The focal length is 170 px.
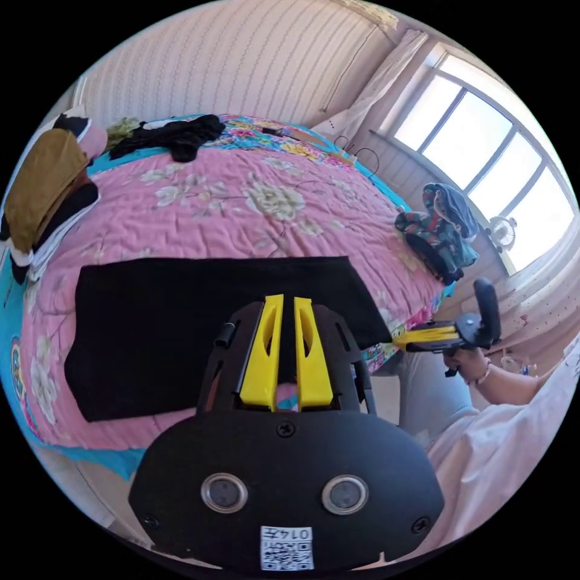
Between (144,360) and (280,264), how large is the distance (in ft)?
0.98

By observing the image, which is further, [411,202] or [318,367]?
[411,202]

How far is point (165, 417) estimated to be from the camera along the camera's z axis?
170 mm

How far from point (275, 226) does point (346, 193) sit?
0.47 meters

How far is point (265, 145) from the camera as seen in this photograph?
71.4 centimetres

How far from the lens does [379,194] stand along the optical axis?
839 mm

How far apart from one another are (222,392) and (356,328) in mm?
321

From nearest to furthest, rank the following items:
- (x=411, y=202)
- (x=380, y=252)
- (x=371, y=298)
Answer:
(x=371, y=298), (x=380, y=252), (x=411, y=202)

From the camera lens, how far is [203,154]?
490 millimetres

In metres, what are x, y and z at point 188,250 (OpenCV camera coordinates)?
(-0.212, -0.093, 0.301)

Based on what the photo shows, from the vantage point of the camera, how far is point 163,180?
0.36 m

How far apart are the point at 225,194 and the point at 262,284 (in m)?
0.33

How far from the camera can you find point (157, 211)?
1.020 feet

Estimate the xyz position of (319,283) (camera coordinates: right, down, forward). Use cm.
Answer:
(5.6, -2.8, 35.7)

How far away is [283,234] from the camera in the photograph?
404 millimetres

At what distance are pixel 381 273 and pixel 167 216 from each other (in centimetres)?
59.1

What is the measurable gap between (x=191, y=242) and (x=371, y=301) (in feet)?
1.41

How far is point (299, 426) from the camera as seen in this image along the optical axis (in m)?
0.05

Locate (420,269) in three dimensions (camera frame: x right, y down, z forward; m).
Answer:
(0.512, -0.107, 0.567)

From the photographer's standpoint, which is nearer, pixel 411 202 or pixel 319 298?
pixel 319 298

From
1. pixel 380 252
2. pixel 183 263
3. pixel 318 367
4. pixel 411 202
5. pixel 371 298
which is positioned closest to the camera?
pixel 318 367

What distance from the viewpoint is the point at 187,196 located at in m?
0.37

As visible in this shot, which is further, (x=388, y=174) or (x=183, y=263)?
(x=388, y=174)
